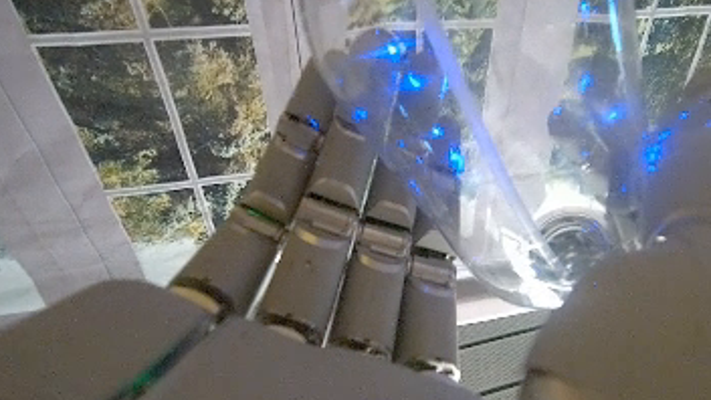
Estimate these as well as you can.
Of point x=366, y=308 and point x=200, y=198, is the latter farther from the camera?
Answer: Yes.
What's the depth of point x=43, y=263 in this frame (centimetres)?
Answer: 75.4 centimeters.
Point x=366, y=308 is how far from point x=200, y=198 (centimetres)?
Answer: 66.7 centimeters.
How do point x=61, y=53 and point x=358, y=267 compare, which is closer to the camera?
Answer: Point x=358, y=267.
